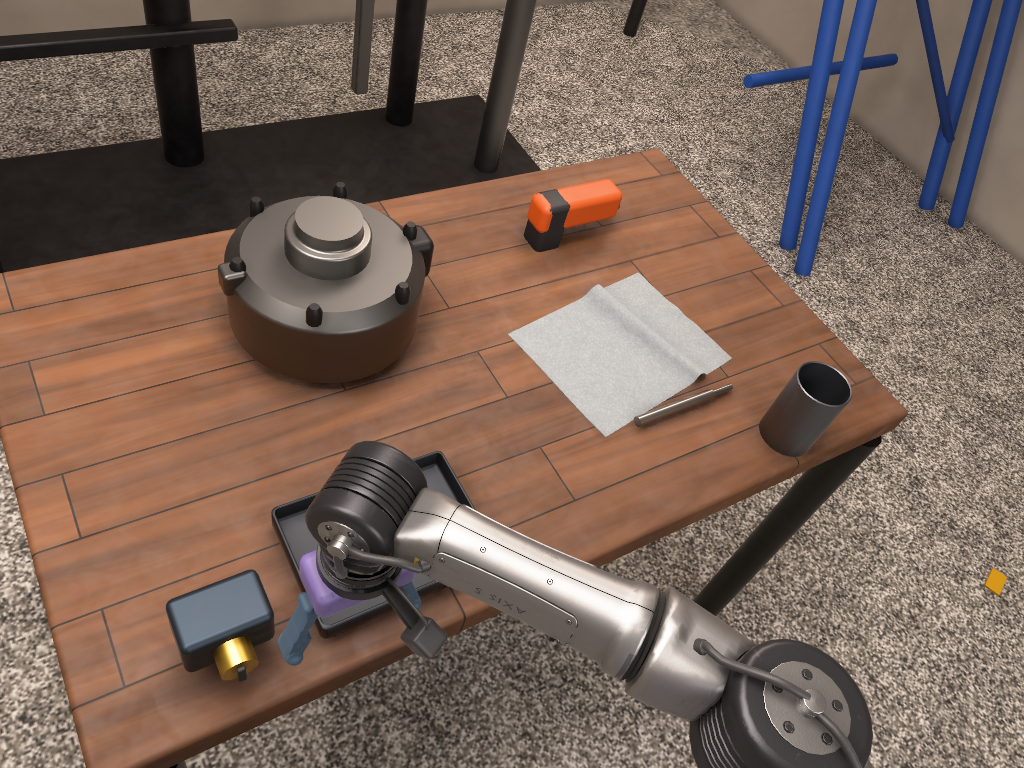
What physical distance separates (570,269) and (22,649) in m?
1.238

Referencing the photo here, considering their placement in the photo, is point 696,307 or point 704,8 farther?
point 704,8

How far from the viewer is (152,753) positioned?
794 mm

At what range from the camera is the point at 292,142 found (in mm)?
2556

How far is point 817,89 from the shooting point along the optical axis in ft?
8.340

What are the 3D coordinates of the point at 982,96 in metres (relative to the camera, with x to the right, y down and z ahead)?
(1.632, -0.997, 2.876)

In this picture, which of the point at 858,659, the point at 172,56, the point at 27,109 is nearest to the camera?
the point at 858,659

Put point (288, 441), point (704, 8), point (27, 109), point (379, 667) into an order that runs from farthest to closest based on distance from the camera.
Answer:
point (704, 8) → point (27, 109) → point (288, 441) → point (379, 667)

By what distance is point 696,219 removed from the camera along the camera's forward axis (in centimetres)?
151.0

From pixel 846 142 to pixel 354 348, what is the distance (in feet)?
9.680

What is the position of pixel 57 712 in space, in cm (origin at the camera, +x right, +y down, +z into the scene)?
(-82.2, 59.4, 149.9)

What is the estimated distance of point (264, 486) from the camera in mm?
995

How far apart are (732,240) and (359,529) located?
3.661ft

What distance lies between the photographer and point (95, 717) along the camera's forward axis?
803 millimetres

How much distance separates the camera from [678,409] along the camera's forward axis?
3.913ft

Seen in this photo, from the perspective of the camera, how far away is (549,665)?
68.55 inches

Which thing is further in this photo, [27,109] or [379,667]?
[27,109]

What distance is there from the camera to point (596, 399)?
3.898ft

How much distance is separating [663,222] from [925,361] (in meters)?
1.541

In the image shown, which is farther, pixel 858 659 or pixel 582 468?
pixel 858 659

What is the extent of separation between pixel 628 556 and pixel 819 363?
36.04 inches

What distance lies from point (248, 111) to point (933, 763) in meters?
2.622

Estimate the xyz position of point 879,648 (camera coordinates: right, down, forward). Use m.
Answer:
(0.855, 0.615, 1.928)
